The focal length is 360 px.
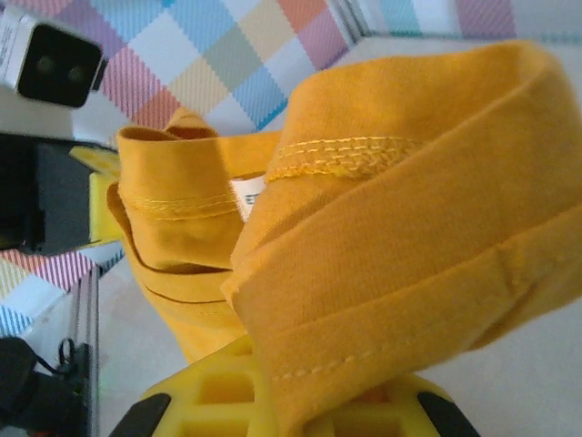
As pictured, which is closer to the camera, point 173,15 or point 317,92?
point 317,92

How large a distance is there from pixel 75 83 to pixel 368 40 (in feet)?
2.042

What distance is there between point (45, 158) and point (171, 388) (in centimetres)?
17.7

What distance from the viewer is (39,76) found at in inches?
7.28

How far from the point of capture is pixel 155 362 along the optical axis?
443 millimetres

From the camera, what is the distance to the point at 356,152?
0.061m

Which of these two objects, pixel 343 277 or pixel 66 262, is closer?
pixel 343 277

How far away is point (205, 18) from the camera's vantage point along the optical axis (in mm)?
623

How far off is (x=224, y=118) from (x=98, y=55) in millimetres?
524

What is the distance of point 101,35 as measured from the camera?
567 millimetres

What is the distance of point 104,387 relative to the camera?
471 millimetres

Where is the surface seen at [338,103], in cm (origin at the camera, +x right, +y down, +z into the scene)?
(0.9, -2.1, 6.4)

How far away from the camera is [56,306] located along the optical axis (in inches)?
27.88

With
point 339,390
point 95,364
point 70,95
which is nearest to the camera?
point 339,390

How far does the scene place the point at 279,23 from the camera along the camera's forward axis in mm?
681

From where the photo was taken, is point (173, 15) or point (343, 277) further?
point (173, 15)

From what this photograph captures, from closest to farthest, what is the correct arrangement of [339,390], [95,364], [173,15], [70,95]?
[339,390], [70,95], [95,364], [173,15]

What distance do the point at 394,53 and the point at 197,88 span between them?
1.171ft

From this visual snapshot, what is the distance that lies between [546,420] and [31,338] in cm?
80.8

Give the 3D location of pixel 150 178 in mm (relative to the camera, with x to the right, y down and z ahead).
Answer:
(-45, -14, 119)

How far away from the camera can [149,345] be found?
47.2 cm

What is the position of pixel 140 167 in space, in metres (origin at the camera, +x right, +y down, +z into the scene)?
(-0.048, -0.017, 0.118)
